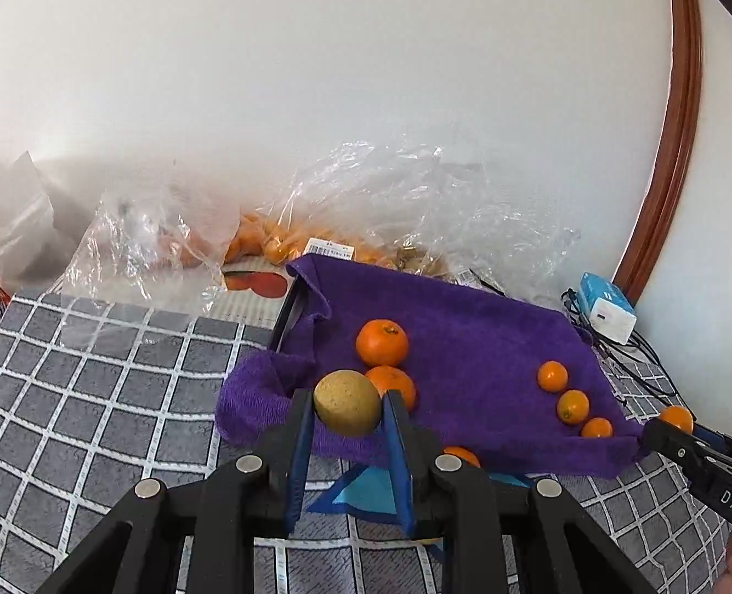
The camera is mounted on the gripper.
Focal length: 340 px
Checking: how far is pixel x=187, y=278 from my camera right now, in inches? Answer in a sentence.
In this image, the depth of pixel x=187, y=278 is roughly 11.0 in.
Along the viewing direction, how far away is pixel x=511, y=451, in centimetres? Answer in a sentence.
The z-distance from the camera to pixel x=511, y=451 is 20.0 cm.
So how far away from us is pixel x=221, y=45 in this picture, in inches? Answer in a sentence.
Measured from the camera, pixel x=221, y=45 is 13.1 in away.
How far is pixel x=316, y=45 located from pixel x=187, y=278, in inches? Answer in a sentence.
A straight line from pixel x=316, y=45 to pixel x=187, y=278 would be 13.5 in long.
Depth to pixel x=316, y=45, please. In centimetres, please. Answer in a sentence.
The depth of pixel x=316, y=45 is 35.6 cm.
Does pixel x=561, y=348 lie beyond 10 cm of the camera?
Yes.
